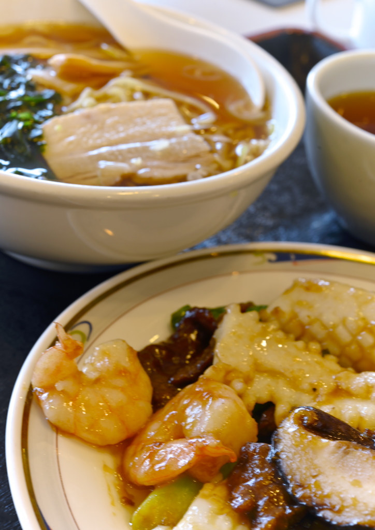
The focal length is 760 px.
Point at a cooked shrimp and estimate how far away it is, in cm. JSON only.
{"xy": [190, 436], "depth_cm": 24.0}
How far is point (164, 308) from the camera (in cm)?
29.7
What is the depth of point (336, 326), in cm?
27.4
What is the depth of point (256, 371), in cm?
26.4
